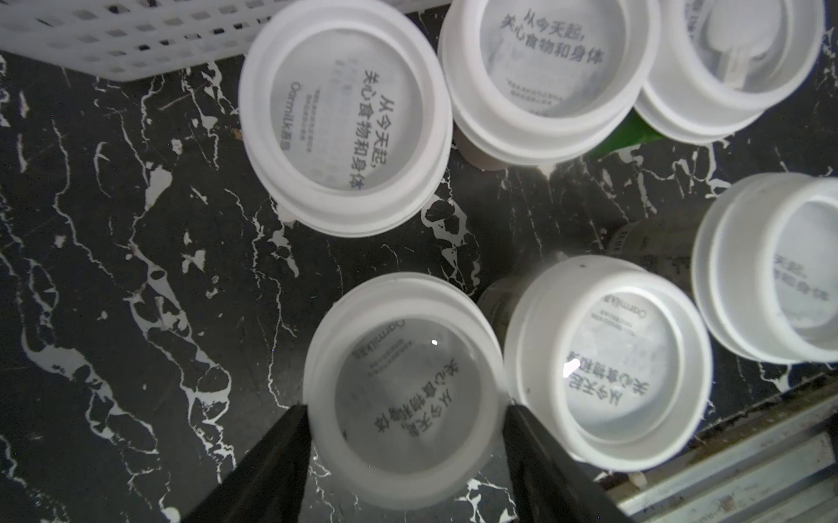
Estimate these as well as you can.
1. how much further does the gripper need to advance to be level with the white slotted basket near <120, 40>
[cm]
7.6 cm.
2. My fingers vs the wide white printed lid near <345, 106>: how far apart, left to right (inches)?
Left by 0.9 in.
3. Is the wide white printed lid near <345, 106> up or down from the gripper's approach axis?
Up.
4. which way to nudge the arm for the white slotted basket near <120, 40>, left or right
Left.
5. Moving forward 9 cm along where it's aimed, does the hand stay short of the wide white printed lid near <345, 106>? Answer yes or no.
No.
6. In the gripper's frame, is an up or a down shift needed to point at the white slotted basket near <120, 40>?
Up.
